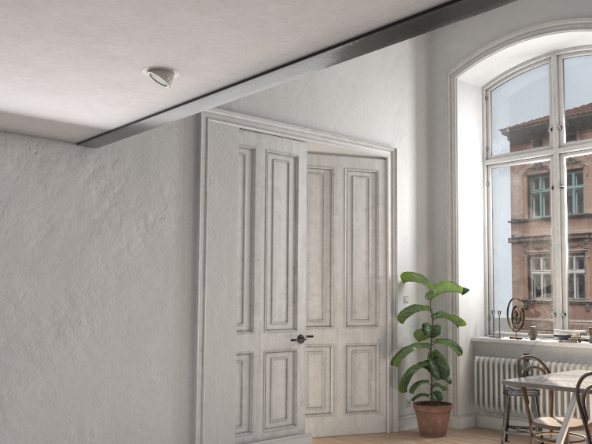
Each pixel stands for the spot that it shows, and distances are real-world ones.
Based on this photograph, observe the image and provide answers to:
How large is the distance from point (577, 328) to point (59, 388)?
479 cm

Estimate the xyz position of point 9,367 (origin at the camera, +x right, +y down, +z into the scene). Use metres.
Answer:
(-1.89, 0.96, 4.70)

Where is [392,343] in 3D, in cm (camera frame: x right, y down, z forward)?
(99, 124, 707)

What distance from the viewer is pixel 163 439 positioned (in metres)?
5.36

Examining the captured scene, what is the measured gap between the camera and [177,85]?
3.67 metres

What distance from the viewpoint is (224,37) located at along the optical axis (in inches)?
118

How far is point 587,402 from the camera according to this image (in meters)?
6.22

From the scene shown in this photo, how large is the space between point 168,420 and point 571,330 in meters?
3.86

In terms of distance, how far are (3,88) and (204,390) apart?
9.36 feet

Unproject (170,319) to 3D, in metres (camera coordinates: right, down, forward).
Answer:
(-0.97, 0.76, 5.48)

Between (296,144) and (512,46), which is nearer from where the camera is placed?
(296,144)

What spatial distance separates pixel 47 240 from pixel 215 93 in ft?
6.27

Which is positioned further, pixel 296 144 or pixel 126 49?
pixel 296 144

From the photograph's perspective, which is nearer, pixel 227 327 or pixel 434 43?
pixel 227 327

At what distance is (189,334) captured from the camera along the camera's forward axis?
5.58 m

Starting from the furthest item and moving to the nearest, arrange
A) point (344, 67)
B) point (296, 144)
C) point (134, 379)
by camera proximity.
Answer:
point (344, 67), point (296, 144), point (134, 379)

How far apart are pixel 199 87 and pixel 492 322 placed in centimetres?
495

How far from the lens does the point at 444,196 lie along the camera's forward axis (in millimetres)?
7514

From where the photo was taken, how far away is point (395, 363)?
6.79 metres

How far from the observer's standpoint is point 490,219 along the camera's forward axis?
7606 mm

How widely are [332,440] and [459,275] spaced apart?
7.15ft

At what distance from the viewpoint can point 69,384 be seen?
16.2ft

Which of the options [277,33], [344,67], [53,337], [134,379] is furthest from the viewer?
[344,67]
